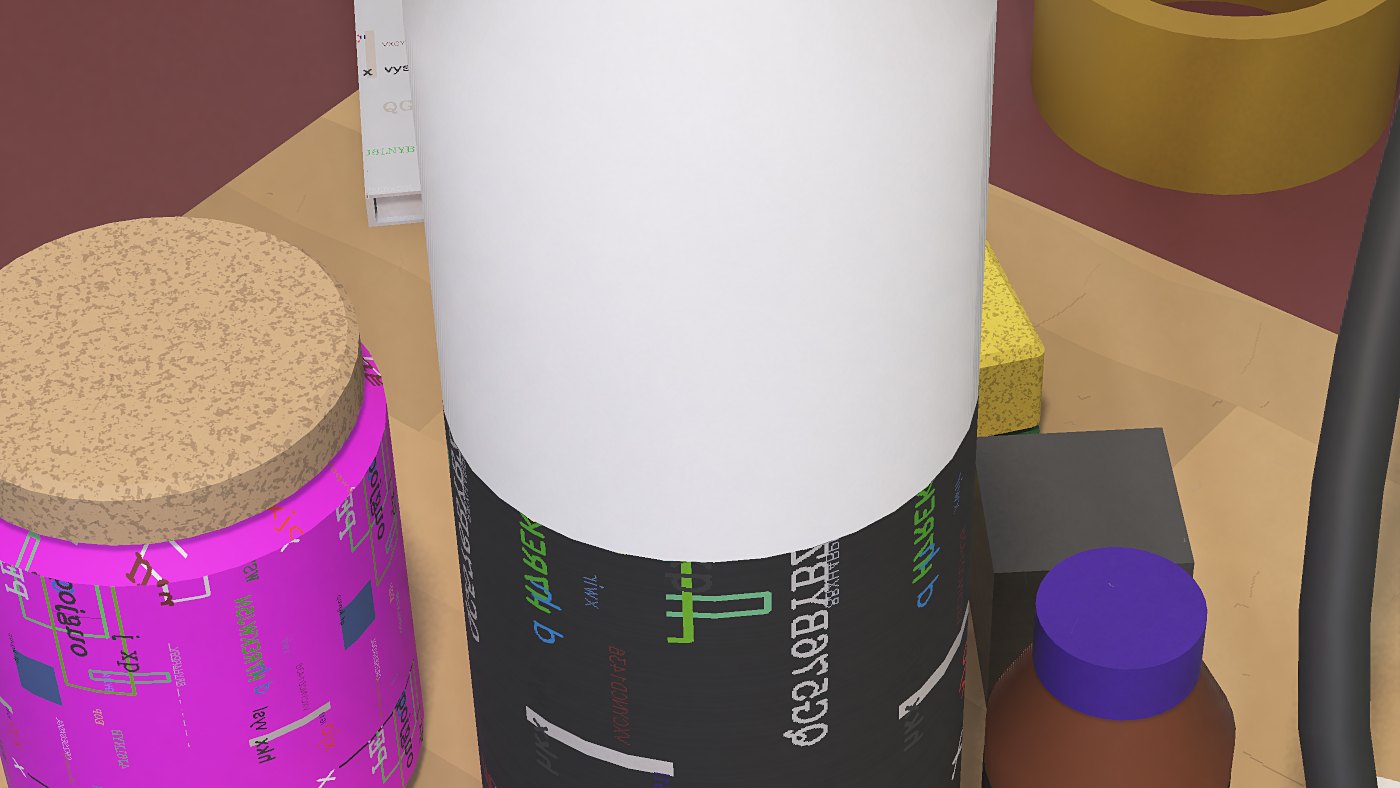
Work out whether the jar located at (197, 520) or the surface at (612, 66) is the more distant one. Probably the jar located at (197, 520).
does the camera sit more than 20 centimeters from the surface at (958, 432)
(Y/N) Y
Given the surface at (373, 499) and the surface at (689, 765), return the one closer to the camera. The surface at (689, 765) is closest.
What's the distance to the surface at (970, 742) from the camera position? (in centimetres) Around 66.2 centimeters.
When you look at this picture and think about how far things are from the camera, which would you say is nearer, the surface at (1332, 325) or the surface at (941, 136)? It's the surface at (941, 136).
